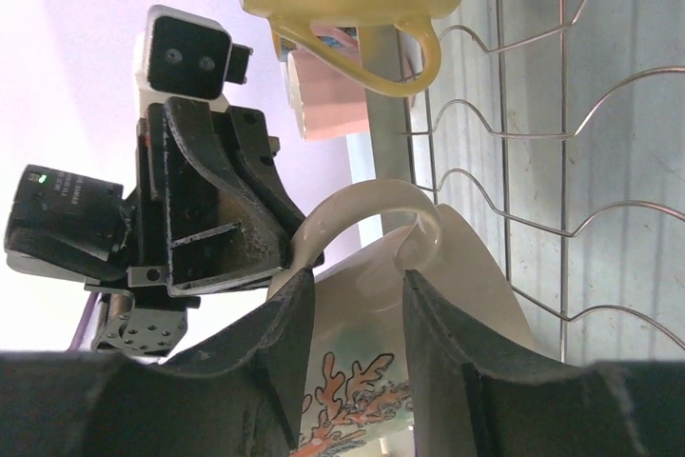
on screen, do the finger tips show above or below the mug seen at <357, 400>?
above
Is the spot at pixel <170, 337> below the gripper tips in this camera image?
yes
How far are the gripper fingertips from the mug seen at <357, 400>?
~0.052 m
